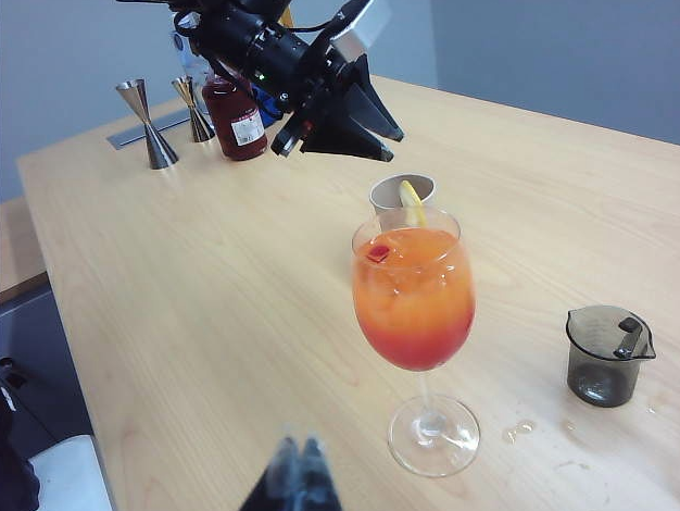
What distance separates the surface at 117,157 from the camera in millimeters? Around 1087 millimetres.
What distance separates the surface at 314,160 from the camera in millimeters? Around 878 millimetres.
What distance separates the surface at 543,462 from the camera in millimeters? Around 369 millimetres.
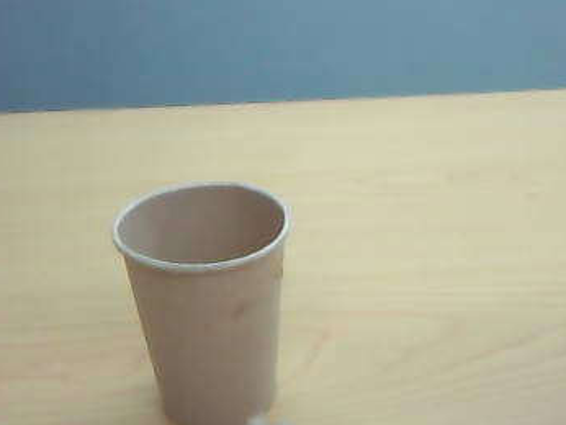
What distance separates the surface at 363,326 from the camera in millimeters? Around 400 millimetres.
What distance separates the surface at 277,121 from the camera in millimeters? Around 679 millimetres.
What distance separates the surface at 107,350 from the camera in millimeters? Around 393 millimetres.
